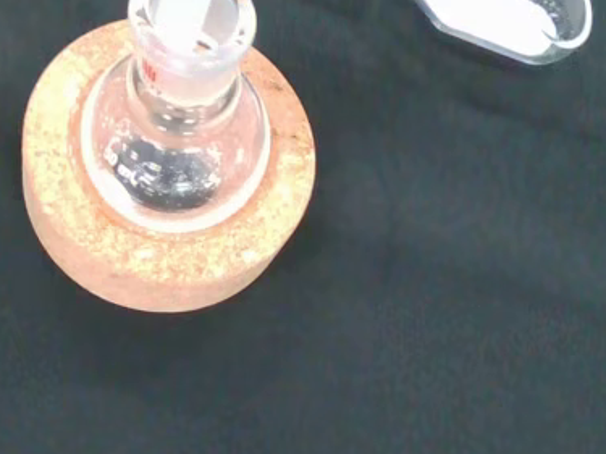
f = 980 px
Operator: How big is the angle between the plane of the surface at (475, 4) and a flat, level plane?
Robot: 21 deg.
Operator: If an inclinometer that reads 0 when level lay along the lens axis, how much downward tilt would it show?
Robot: 64 deg.
